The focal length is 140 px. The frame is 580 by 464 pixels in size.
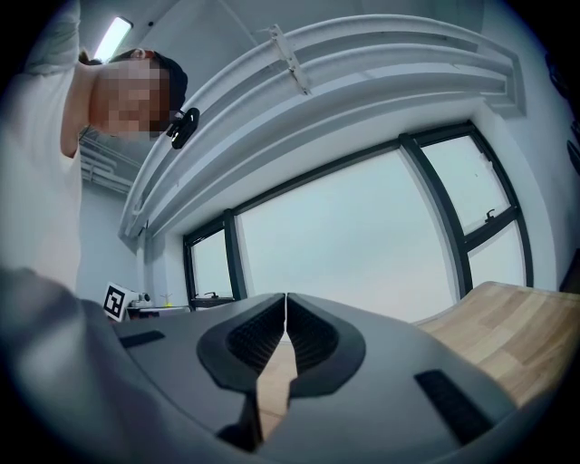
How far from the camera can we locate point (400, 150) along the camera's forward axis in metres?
0.824

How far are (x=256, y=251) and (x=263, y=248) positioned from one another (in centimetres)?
7.5

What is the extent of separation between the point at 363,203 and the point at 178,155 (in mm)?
1448

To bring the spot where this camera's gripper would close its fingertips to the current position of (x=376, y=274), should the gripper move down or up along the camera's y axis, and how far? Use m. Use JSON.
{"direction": "down", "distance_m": 0.259}

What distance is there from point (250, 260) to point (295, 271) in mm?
461

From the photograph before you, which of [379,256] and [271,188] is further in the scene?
[271,188]

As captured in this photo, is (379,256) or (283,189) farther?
(283,189)

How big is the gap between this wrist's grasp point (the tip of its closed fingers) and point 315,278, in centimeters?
94.6

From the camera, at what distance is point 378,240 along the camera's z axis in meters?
0.832

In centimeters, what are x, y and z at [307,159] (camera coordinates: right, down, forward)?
(14.4, -49.1, 92.4)

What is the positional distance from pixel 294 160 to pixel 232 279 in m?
1.124

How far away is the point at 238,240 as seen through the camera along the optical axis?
4.289 ft

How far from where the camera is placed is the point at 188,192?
48.33 inches

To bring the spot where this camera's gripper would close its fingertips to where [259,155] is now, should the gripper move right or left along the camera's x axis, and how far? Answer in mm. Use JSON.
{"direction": "left", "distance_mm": 200}

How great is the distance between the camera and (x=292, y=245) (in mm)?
1096

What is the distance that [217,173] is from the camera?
3.615 feet

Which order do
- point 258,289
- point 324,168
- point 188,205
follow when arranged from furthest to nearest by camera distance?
point 188,205 → point 258,289 → point 324,168

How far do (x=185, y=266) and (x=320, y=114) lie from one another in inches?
86.14

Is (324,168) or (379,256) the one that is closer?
(379,256)

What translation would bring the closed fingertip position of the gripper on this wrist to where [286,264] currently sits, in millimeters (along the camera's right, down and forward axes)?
(0, 242, 978)

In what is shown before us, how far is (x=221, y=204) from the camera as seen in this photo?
47.51 inches

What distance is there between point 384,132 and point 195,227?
2140mm

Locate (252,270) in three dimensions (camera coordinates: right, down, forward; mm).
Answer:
(-328, 397, 1215)

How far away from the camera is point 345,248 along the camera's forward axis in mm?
918

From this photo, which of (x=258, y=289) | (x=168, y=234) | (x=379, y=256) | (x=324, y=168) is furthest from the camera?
(x=168, y=234)

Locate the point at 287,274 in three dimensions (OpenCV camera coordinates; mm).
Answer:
(0, 373, 1065)

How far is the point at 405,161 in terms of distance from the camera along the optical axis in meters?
0.805
